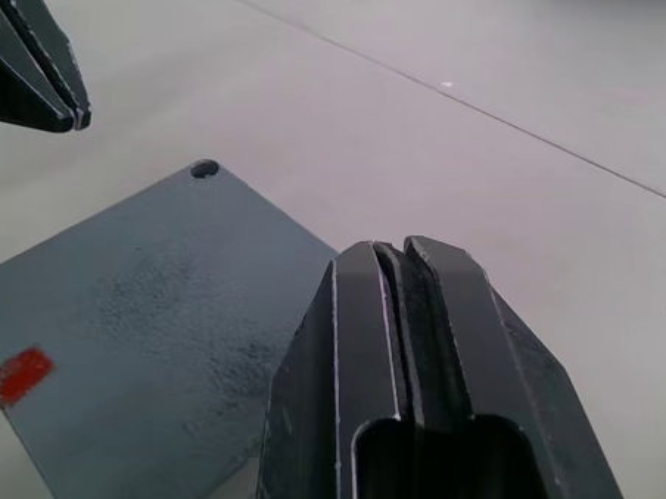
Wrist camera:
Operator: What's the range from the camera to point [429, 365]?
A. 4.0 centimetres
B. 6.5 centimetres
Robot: B
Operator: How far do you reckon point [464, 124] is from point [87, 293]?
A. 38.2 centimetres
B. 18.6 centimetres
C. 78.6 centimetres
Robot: B
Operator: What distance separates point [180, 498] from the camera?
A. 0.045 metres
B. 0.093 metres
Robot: B
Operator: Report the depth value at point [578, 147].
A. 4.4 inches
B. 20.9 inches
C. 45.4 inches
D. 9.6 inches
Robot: D
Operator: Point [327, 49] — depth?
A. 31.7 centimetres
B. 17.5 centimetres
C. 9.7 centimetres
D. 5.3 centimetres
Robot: A
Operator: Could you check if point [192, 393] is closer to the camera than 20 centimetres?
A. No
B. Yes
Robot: B
